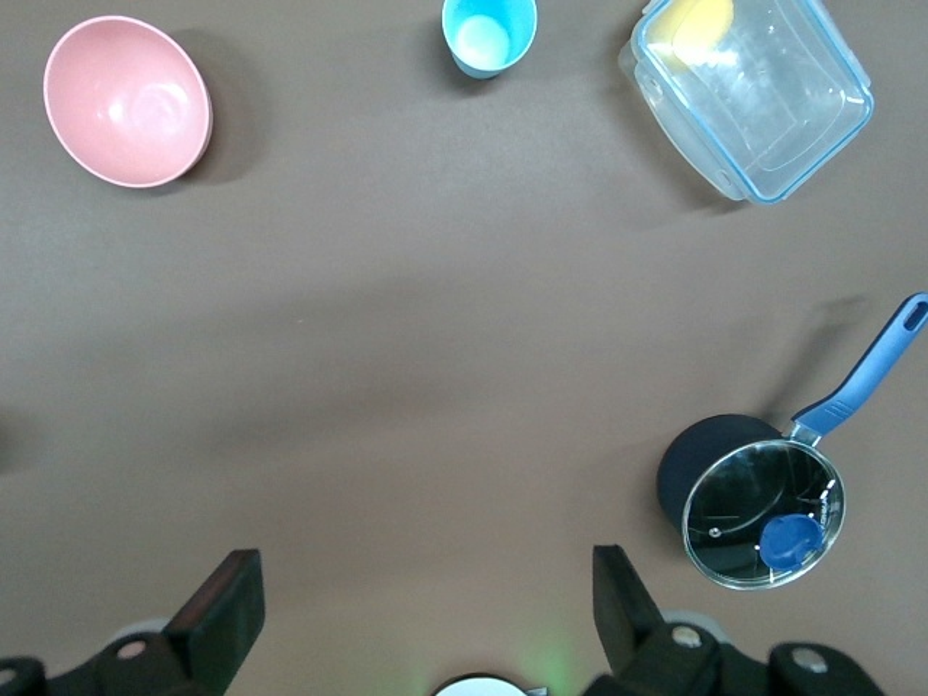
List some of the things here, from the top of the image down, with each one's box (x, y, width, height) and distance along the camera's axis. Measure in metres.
1. light blue cup: [442, 0, 94, 80]; 0.517 m
2. clear plastic container: [619, 0, 254, 203]; 0.488 m
3. yellow object: [647, 0, 87, 68]; 0.469 m
4. pink bowl: [44, 16, 168, 171]; 0.505 m
5. blue saucepan: [657, 293, 271, 297]; 0.618 m
6. glass pot lid: [682, 438, 163, 151]; 0.620 m

